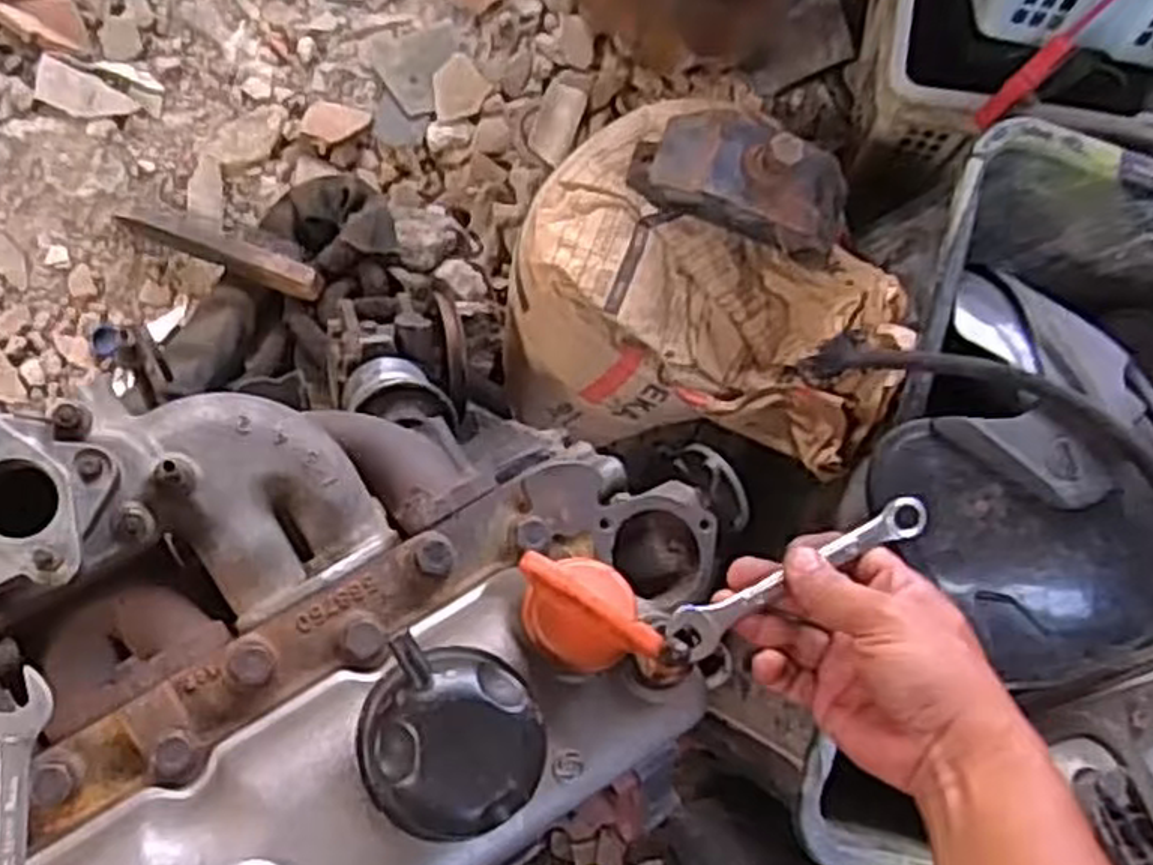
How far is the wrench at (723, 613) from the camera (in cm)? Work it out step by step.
Opposite edges: (666, 647), (927, 514)
Actual size across the view ≈ 13.8 cm
Size in pixels = sqrt((927 - 666)^2 + (647 - 514)^2) = 293 px
Focal length ≈ 1040 px
Depth = focal length * actual size / size in pixels = 1040 * 13.8 / 293 = 49.0 cm
